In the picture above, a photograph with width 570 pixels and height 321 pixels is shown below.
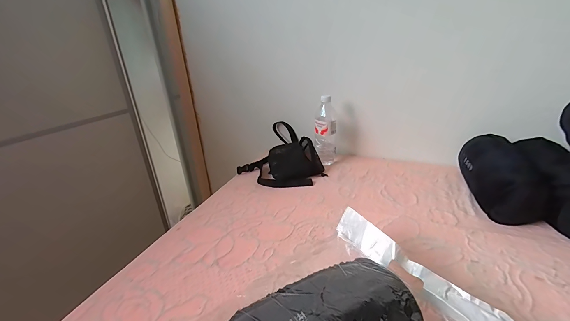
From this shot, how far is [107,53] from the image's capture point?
92.2 cm

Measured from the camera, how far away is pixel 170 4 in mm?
973

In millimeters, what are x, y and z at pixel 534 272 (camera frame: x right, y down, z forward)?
(434, 194, 467)

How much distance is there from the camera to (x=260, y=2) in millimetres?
1123

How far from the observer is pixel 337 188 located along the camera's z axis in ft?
2.470

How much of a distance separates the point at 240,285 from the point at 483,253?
460 millimetres

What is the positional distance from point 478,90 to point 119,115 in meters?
1.292

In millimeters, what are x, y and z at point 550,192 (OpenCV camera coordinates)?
(519, 63, 526)

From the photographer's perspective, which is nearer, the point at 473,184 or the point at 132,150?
the point at 473,184

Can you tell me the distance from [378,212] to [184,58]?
2.946 ft

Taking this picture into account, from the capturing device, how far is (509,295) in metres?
0.430

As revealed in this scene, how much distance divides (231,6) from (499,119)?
1.082 metres

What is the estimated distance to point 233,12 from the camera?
1145mm

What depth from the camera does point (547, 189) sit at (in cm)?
52.7

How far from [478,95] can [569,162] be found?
40.5 centimetres

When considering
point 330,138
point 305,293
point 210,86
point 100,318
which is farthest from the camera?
point 210,86

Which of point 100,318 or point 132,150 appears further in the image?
point 132,150

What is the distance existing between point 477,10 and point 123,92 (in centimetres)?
124.6

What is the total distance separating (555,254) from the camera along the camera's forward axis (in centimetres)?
49.8

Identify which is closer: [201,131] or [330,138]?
[330,138]

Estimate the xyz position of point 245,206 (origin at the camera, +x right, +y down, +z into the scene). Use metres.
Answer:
(-0.101, 0.119, 0.689)

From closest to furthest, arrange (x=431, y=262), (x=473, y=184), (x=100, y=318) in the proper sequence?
(x=100, y=318) < (x=431, y=262) < (x=473, y=184)

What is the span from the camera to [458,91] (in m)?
0.935
